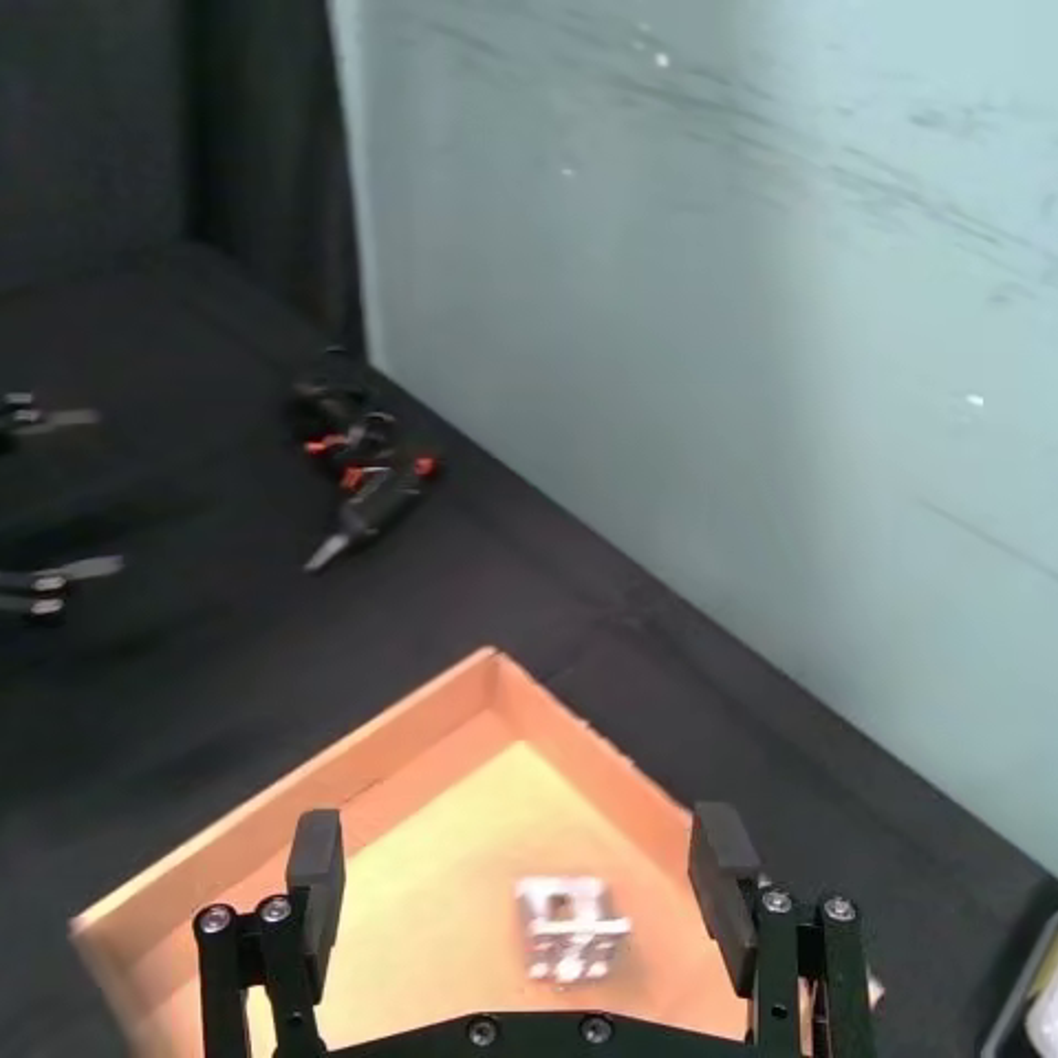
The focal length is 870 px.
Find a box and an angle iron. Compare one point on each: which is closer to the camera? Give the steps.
Box: at (444, 882), depth ~ 35.6 cm
Angle iron: at (569, 929), depth ~ 30.6 cm
Depths: 30.6 < 35.6
Closer: angle iron
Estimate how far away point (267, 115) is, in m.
0.857
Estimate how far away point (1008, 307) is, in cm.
52.5
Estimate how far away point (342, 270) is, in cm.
98.6
